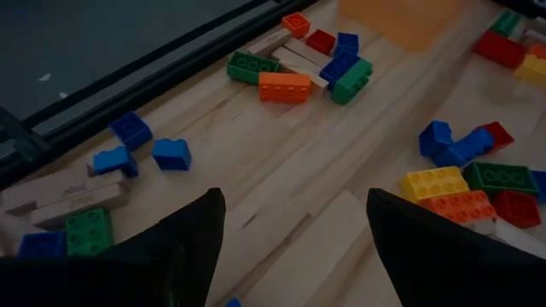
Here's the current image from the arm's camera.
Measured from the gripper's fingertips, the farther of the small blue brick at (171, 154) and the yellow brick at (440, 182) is the yellow brick.
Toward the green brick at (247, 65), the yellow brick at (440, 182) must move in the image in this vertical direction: up.
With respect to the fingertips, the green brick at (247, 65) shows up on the left side of the frame.
